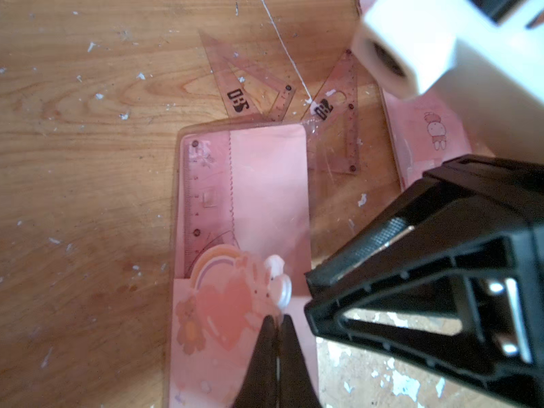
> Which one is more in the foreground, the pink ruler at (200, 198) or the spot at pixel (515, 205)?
The spot at pixel (515, 205) is in front.
